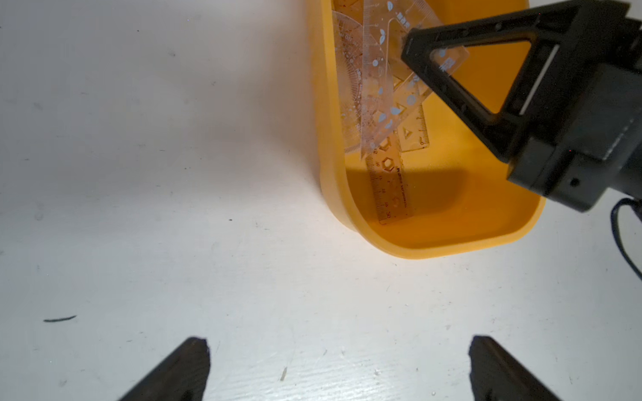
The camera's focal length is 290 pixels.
What's the distance from my viewpoint to pixel (204, 48)? -> 7.5 inches.
Tell me which of pixel (18, 14) and pixel (515, 346) sits nearer to the lens. -> Pixel (18, 14).
Of pixel (500, 284) and pixel (132, 303), which one is farther from the camera? -> Pixel (500, 284).
Range to pixel (448, 368)? -> 9.3 inches.
What depth would a depth sensor at the camera report for pixel (285, 235)? -> 7.9 inches.
Distance, pixel (448, 368) to pixel (132, 303)? -> 9.2 inches.
